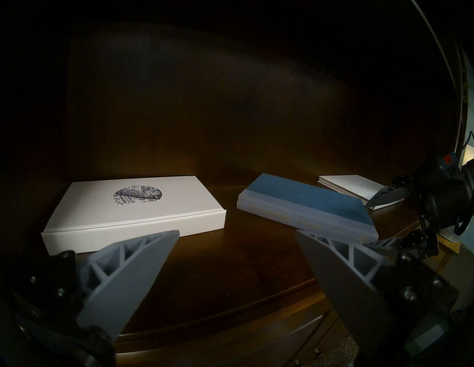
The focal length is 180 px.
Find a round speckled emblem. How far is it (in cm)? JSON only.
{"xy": [134, 194], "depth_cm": 27.6}
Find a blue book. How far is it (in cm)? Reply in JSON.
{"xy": [336, 215], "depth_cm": 29.9}
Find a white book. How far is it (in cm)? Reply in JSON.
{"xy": [96, 214], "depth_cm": 21.1}
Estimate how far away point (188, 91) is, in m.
0.323
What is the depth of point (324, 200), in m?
0.352
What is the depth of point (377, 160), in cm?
61.3
